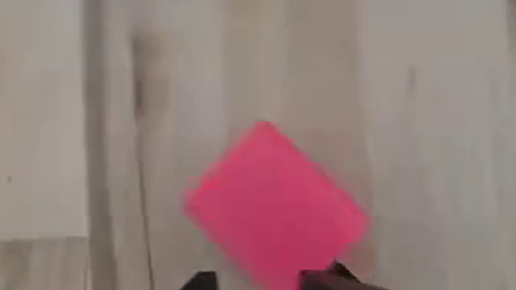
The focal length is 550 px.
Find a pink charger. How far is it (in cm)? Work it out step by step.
Location: (270, 206)
Edge pixels: (222, 158), (328, 265)
Span in pixels = sqrt((328 - 222)**2 + (265 - 158)**2) = 151 px
Actual span ~ 3.7 cm
Depth = focal length * actual span / span in pixels = 550 * 3.7 / 151 = 13.5 cm
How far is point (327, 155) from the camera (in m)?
0.17
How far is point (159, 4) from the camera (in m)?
0.17
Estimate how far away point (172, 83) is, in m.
0.17
